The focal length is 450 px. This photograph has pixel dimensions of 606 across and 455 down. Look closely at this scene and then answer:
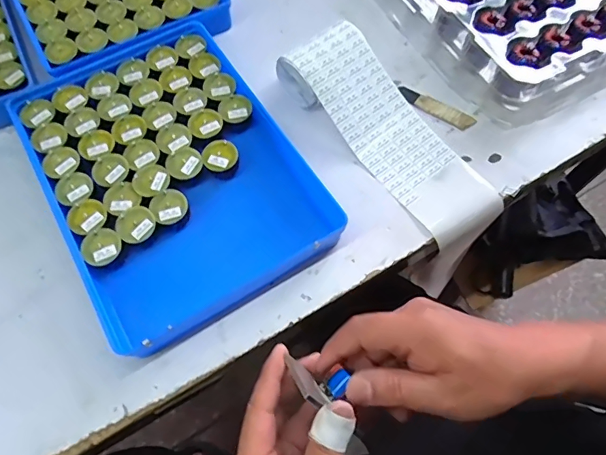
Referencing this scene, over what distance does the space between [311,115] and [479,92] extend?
198 mm

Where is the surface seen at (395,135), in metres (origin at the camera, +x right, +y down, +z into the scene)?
(0.102, -0.102, 0.495)

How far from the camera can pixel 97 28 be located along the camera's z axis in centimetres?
53.4

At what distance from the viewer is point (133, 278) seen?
0.420 metres

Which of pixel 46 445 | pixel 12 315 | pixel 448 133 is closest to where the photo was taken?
pixel 46 445

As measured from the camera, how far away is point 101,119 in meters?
0.475

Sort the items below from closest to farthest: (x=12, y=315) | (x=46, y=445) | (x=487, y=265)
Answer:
(x=46, y=445), (x=12, y=315), (x=487, y=265)

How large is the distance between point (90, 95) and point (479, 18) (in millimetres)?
439

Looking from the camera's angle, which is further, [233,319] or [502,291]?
[502,291]

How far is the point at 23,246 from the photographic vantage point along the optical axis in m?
0.447

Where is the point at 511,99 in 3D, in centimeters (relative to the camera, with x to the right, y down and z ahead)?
(22.8, -14.0, 49.1)

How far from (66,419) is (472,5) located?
585 millimetres

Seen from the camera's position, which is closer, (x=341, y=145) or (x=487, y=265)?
(x=341, y=145)

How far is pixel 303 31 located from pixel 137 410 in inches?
18.91

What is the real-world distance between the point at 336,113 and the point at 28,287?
1.160 feet

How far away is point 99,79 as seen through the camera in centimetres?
49.7

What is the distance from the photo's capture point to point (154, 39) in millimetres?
519

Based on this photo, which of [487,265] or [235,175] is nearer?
[235,175]

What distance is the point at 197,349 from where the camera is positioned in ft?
1.330

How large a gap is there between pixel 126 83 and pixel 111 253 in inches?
8.01

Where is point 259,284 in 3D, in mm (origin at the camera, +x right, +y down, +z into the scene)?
(-42, 55, 435)

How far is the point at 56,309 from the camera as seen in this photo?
42.2 centimetres

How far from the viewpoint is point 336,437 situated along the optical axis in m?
0.277
